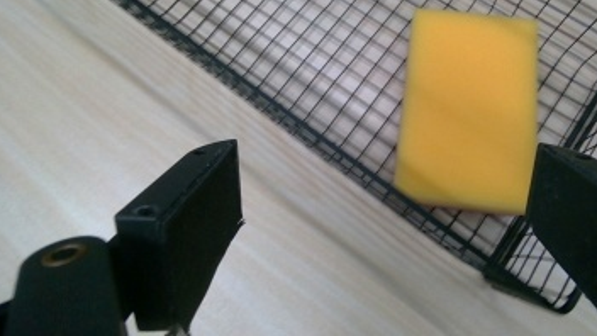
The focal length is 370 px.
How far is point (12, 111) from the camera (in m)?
0.242
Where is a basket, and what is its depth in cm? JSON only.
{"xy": [284, 5], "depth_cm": 25.1}
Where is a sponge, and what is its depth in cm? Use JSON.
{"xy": [468, 121], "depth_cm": 18.8}
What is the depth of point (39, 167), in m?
0.229
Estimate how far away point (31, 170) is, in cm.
22.9
